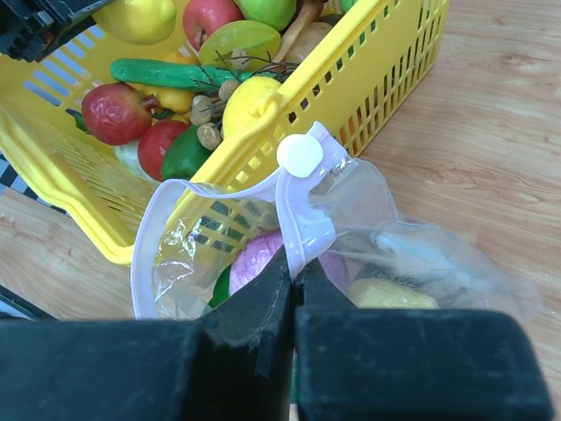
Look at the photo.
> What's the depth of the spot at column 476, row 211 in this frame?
42.0 cm
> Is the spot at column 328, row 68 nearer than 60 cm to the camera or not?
yes
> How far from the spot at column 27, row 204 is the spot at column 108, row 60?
34.7 cm
